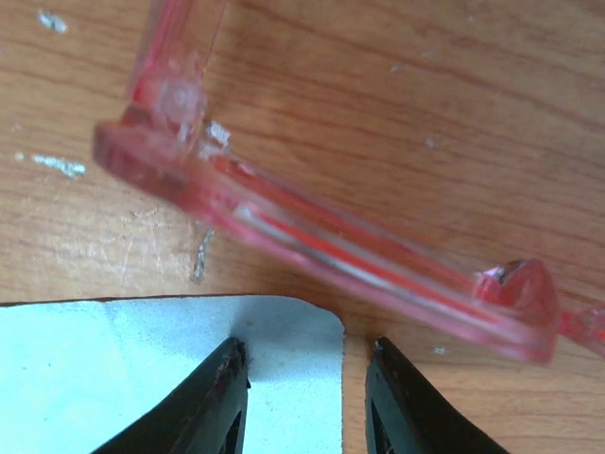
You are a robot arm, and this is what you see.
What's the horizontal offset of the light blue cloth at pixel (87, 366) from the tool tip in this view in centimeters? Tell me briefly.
Probably 5.9 centimeters left.
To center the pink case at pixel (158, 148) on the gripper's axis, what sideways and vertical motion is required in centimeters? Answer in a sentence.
Translate 3.0 centimeters left and 5.3 centimeters up.
